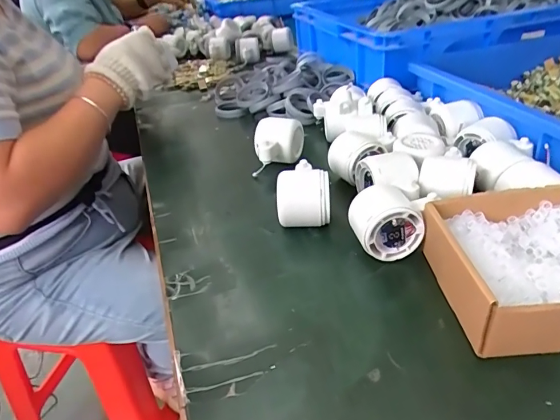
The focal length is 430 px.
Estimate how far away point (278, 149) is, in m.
0.538
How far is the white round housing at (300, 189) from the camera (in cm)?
46.4
